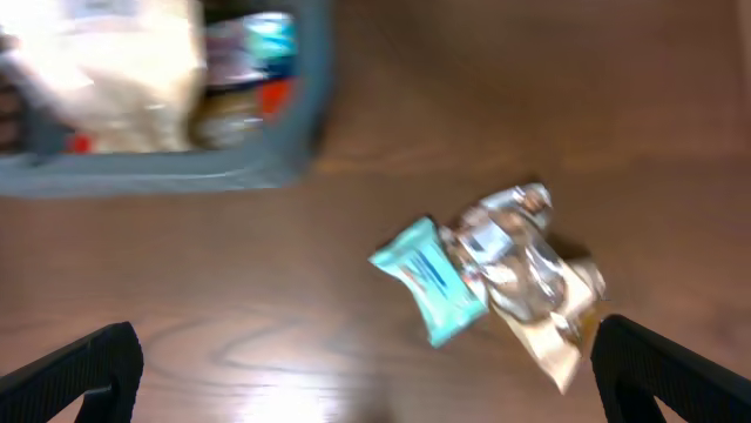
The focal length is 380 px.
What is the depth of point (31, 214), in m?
0.48
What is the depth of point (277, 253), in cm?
48.1
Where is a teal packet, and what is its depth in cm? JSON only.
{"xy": [411, 259], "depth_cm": 44.8}
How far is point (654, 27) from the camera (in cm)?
52.2
